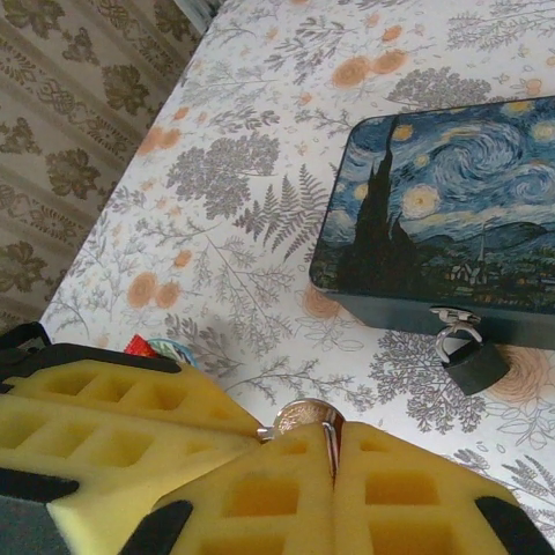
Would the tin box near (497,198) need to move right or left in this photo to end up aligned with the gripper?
left
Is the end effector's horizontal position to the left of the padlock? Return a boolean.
true
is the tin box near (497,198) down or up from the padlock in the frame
up
